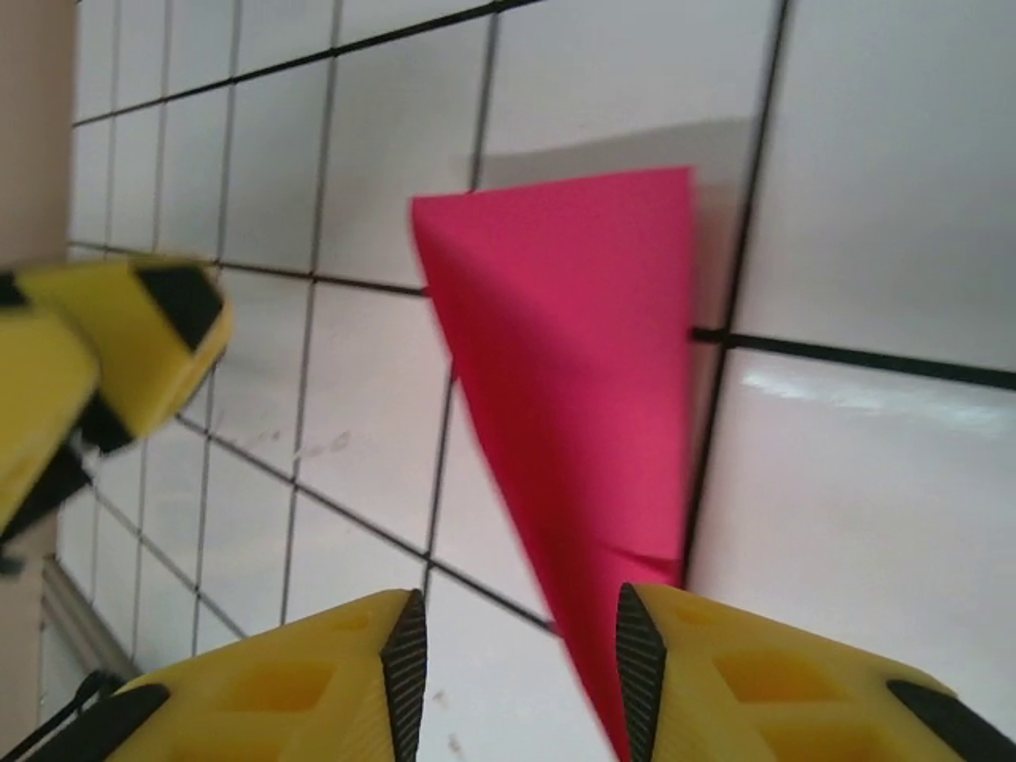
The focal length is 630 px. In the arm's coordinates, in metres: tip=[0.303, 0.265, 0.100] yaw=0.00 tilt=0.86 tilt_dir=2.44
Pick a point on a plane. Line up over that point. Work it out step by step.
Plane: at (596, 397)
Spot straight below the gripper: (751, 531)
Error right in the image ≈ -0.036 m
Error up in the image ≈ 0.035 m
Image right, in the arm's axes = (cos(yaw), sin(yaw)) = (cos(0.00), sin(0.00)) = (1.000, 0.000)
Image up, in the arm's axes = (-sin(yaw), cos(yaw)) = (0.000, 1.000)
Move = error right · image right + error up · image up = -0.036 · (1.000, 0.000) + 0.035 · (0.000, 1.000) = (-0.036, 0.035) m
Goal = tip + move = (0.303, 0.265) + (-0.036, 0.035) = (0.267, 0.300) m
Length of the move = √((-0.036)² + 0.035²) = 0.050 m
Lined up before the move (within 0.02 m)? 0.050 ≥ 0.02, so no
